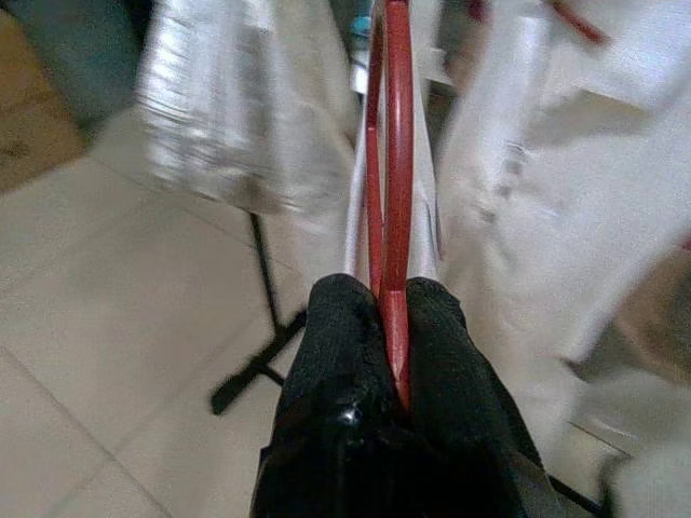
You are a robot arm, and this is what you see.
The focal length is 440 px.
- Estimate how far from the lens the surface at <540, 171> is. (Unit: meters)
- Maybe 0.285 meters.
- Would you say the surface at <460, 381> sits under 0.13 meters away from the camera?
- yes
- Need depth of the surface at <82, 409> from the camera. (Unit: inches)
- Roughly 32.9 inches from the viewpoint.
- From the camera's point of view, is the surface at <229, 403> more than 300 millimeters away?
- yes
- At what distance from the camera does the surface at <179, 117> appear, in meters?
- I'd estimate 0.357 meters.
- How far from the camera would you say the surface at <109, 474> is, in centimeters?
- 75.8 centimeters.
